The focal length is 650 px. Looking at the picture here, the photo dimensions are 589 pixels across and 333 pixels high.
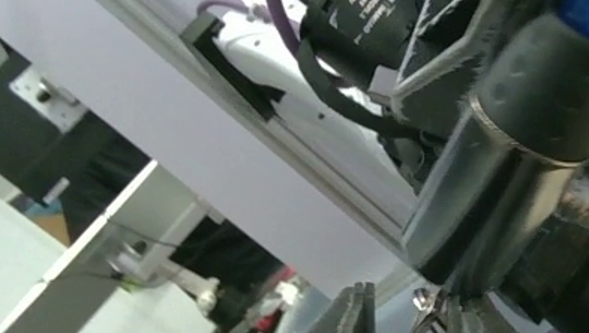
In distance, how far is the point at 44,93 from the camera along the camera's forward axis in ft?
4.229

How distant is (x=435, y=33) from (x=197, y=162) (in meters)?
0.907

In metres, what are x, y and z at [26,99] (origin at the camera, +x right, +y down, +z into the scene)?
(-0.482, -0.123, 1.302)

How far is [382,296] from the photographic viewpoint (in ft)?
3.244

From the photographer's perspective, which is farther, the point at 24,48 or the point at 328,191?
the point at 24,48

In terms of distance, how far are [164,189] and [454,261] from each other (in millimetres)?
1165

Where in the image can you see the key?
(427, 311)

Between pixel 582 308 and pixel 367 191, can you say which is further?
pixel 367 191

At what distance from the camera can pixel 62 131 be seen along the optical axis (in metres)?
1.285

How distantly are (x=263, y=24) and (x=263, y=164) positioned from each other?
581 millimetres

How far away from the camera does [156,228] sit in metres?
1.276

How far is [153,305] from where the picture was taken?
3147 millimetres

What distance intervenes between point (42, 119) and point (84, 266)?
28.4 centimetres

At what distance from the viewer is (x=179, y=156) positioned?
1073 mm

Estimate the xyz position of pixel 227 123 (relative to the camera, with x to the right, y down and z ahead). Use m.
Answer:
(-0.094, -0.063, 0.994)

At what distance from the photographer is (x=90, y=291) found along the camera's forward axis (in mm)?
1281

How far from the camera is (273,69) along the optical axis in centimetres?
45.4

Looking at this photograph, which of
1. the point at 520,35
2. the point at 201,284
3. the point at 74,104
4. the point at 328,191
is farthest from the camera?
the point at 201,284
